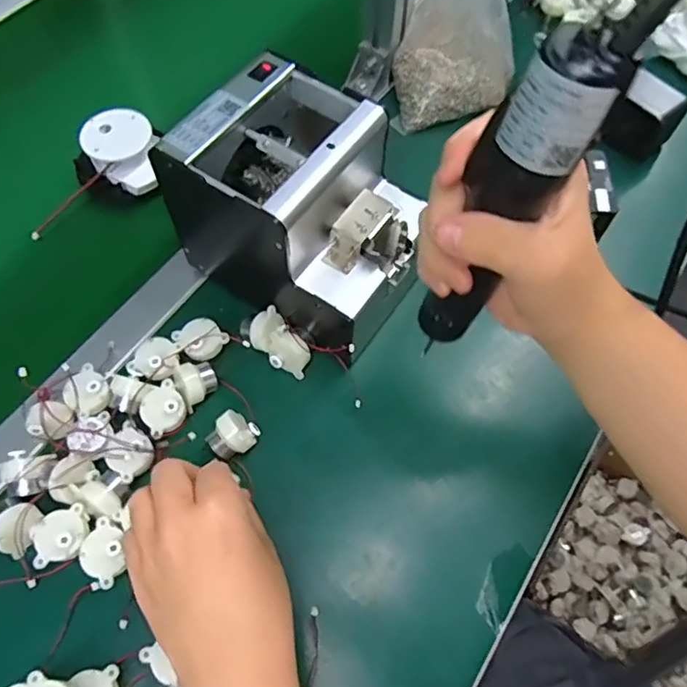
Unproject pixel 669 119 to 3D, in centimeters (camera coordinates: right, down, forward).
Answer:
(30.4, -20.9, 53.0)

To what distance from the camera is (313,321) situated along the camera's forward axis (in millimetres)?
461

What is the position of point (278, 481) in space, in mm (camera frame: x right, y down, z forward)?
(-50, 106, 437)

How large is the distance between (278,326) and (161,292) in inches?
4.70

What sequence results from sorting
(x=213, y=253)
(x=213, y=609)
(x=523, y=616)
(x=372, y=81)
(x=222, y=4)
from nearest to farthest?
(x=213, y=609) < (x=213, y=253) < (x=523, y=616) < (x=372, y=81) < (x=222, y=4)

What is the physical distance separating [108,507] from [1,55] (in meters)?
0.786

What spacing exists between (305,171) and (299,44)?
0.699 metres

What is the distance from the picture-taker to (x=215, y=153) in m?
0.397

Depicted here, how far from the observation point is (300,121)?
1.478 ft

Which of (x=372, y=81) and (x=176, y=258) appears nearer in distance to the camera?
(x=176, y=258)

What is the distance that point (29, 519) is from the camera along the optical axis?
0.392 metres

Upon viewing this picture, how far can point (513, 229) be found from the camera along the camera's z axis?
10.27 inches

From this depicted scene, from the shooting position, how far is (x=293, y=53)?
96.4 cm

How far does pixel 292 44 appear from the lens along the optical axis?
0.954 m

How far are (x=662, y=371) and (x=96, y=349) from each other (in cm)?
40.2

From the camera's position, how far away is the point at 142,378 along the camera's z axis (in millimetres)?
438

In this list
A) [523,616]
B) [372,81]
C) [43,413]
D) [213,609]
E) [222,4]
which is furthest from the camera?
[222,4]

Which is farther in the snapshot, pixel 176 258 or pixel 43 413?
pixel 176 258

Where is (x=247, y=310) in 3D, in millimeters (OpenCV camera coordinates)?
(-83, -29, 491)

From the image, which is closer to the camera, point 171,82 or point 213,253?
point 213,253

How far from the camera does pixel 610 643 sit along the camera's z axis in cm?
83.3

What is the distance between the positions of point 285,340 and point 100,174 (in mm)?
255

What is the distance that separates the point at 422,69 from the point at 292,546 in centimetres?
46.9
